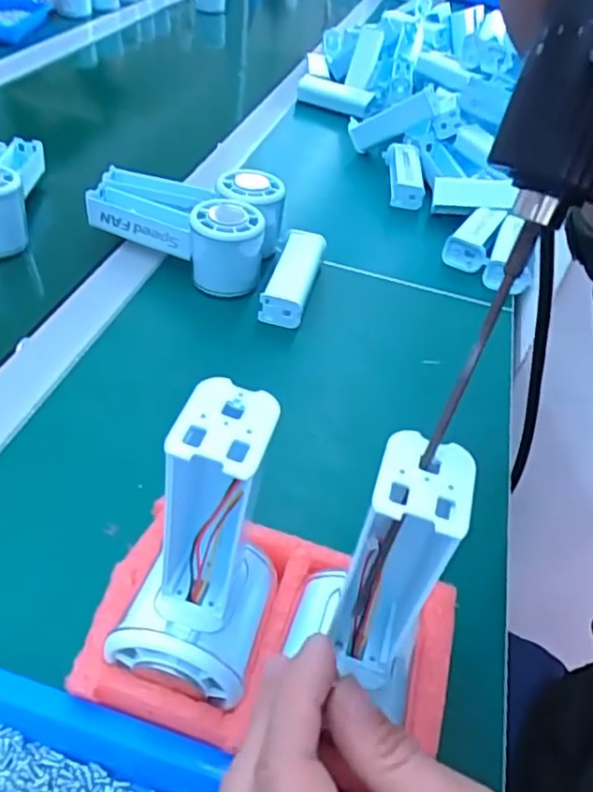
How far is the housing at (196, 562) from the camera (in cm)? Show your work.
Opposite edges: (264, 390), (177, 688)
Physical size: about 10.9 cm
Apparent size = sqrt((264 - 177)^2 + (688 - 390)^2) = 310 px
Focal length: about 620 px
Distance from the camera = focal length * physical size / apparent size = 620 * 10.9 / 310 = 21.8 cm
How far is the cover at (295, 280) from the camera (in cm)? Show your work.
Opposite edges: (307, 231), (274, 325)
Physical size: about 8.2 cm
Apparent size = sqrt((307 - 274)^2 + (325 - 231)^2) = 100 px
Distance from the camera = focal length * physical size / apparent size = 620 * 8.2 / 100 = 50.8 cm
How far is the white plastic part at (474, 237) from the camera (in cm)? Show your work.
Opposite edges: (487, 208), (459, 271)
Physical size: about 6.6 cm
Apparent size = sqrt((487 - 459)^2 + (271 - 208)^2) = 69 px
Distance from the camera = focal length * physical size / apparent size = 620 * 6.6 / 69 = 59.3 cm
